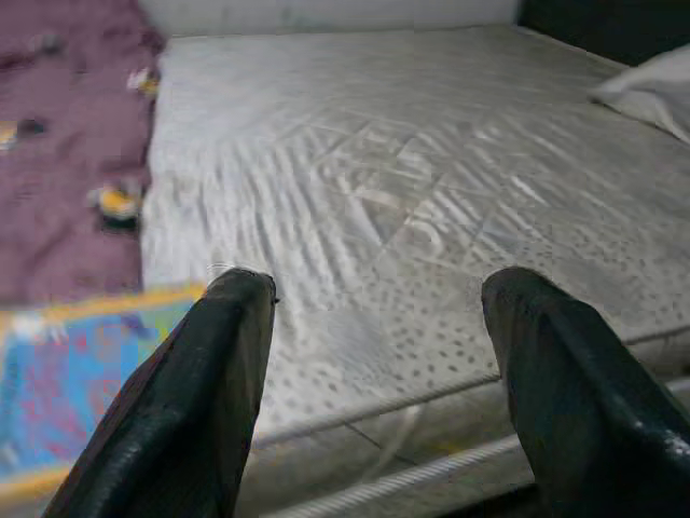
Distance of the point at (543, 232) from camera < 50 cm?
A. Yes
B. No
B.
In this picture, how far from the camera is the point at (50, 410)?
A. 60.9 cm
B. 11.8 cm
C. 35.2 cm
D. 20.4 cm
C.
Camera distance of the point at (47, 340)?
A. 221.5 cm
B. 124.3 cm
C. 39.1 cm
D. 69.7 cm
C.
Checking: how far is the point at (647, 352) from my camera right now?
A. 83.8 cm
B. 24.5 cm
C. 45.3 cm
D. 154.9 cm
C.
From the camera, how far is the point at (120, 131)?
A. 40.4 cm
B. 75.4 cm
B.
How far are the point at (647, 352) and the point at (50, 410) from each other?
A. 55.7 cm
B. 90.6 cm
A.
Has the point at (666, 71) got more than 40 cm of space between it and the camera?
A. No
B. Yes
B.
